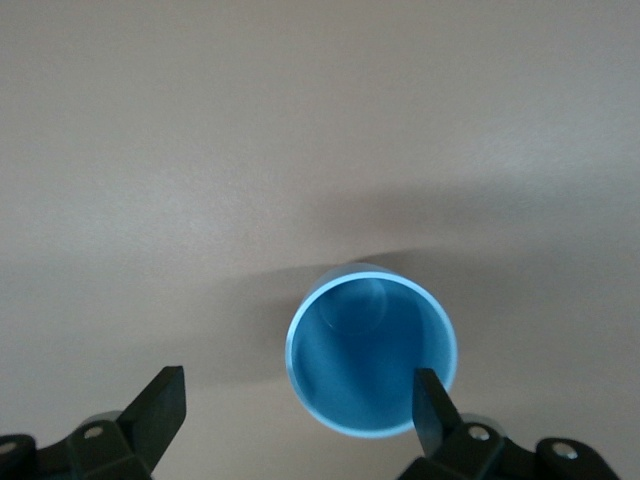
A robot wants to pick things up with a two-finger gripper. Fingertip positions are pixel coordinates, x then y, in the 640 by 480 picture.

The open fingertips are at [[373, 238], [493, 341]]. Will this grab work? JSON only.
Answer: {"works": false, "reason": "slips"}

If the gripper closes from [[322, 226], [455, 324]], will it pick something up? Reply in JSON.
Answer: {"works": false, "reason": "slips"}

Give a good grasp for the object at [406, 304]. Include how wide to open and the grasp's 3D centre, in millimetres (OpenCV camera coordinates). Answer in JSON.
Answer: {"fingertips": [[288, 291], [419, 393]], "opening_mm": 89, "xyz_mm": [17, 52, 203]}

